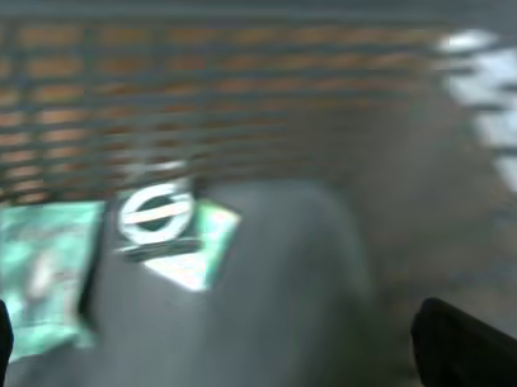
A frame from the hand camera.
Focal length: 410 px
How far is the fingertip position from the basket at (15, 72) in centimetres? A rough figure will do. about 18cm
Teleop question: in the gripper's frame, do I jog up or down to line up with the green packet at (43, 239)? down
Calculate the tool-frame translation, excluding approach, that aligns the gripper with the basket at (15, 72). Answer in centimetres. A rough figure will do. left: 10cm, up: 3cm
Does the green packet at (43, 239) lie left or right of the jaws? left
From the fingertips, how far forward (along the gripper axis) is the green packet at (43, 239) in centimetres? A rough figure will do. about 20cm
